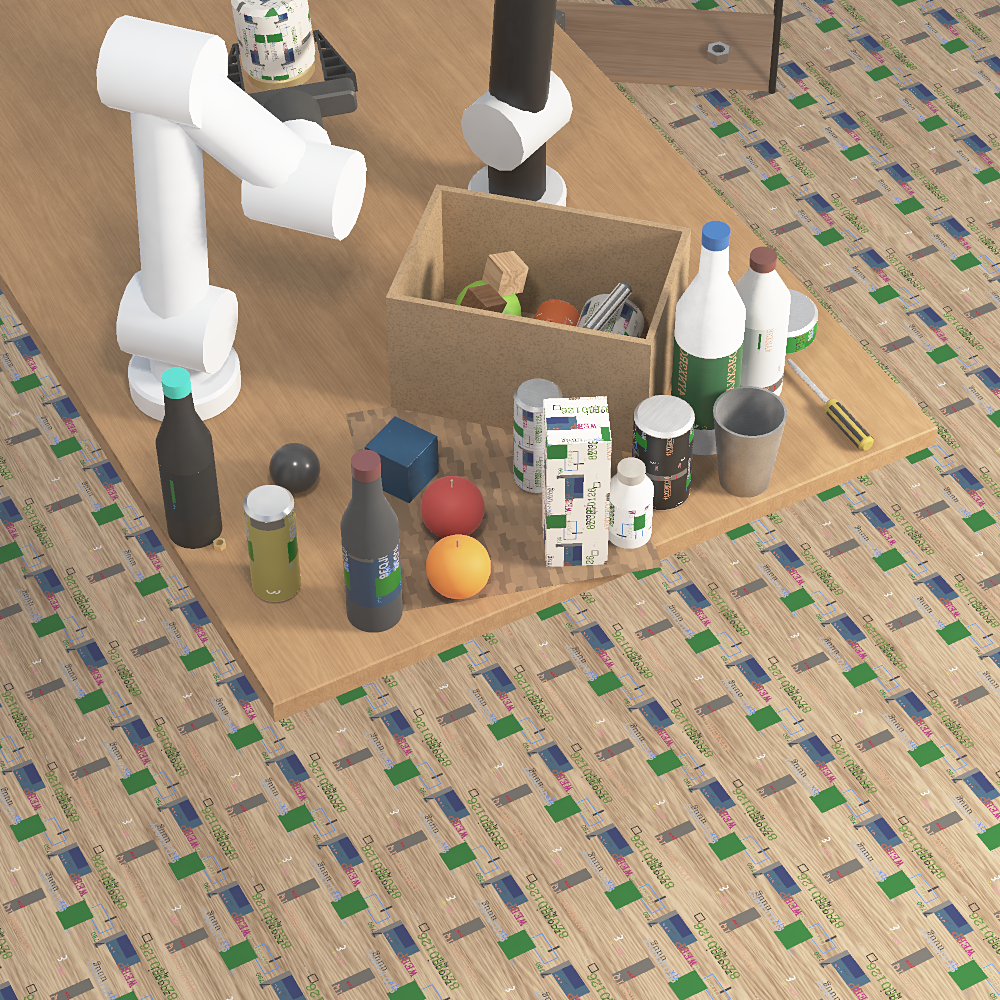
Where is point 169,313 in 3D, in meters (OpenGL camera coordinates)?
(-0.367, 0.207, -2.994)

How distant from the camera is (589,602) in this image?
4129mm

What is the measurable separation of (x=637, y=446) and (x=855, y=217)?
76.04 inches

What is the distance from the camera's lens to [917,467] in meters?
4.32

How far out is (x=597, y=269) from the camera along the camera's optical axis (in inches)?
122.92

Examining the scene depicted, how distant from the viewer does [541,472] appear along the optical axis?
2972mm

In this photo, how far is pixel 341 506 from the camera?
9.809ft

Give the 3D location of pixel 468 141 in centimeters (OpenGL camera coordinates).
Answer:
(-3.8, 43.0, -323.3)

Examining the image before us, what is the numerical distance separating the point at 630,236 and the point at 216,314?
478 millimetres

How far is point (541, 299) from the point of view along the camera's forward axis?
318.0 cm

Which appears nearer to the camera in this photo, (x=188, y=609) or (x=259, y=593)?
(x=259, y=593)

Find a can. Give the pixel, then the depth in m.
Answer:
[272,543], 2.821 m

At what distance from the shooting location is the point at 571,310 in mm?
3133

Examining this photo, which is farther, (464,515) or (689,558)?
(689,558)

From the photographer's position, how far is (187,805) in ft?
12.69

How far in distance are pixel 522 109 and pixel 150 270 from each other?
1.660 ft

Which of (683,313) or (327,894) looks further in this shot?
(327,894)

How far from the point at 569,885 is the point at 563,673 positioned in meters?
0.39
